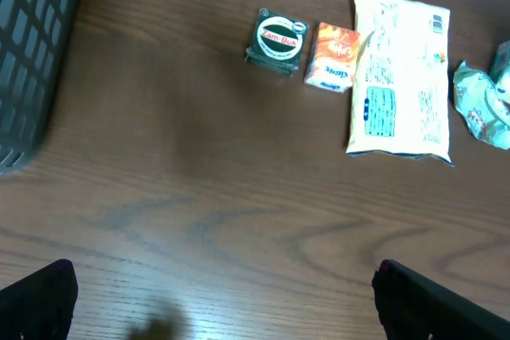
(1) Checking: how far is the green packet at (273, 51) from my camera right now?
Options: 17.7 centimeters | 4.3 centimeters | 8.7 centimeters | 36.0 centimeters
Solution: 36.0 centimeters
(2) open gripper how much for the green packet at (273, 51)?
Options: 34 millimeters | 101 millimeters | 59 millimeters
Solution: 59 millimeters
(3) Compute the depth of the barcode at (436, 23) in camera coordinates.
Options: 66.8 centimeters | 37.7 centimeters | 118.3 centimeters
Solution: 37.7 centimeters
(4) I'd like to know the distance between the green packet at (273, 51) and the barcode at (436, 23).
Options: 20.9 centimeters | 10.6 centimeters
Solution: 20.9 centimeters
